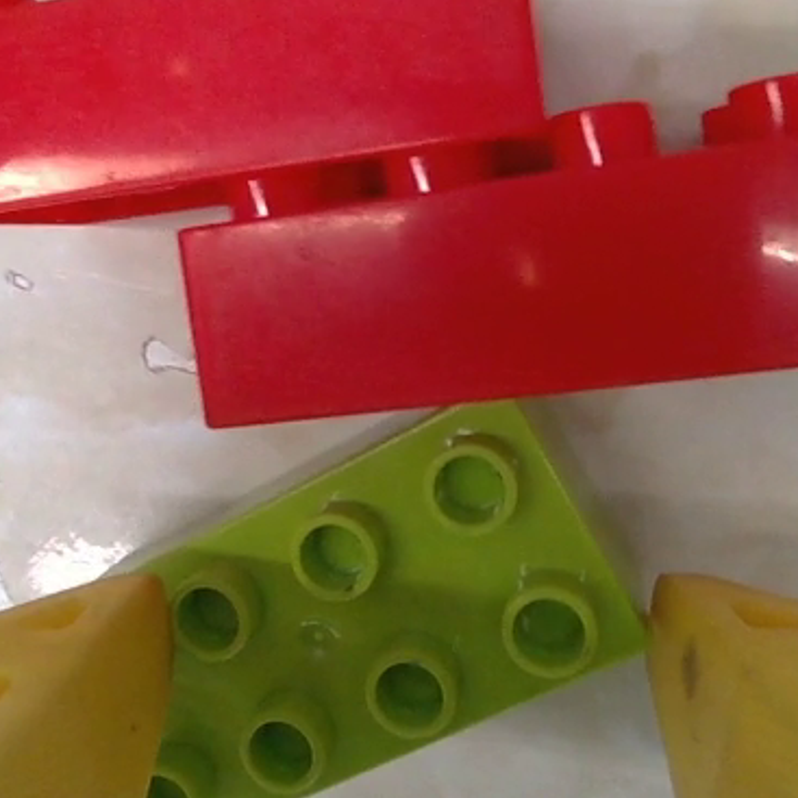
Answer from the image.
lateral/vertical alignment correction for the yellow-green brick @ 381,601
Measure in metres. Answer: left by 0.003, up by 0.002
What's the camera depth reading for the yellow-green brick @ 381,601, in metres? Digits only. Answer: 0.093
